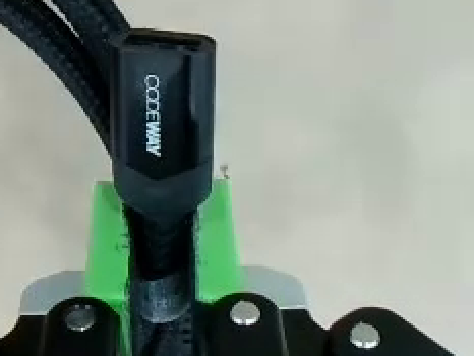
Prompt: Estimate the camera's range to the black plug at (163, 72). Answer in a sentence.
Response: The camera is separated from the black plug at (163, 72) by 0.126 metres.

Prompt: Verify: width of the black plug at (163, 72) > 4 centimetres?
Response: Nope

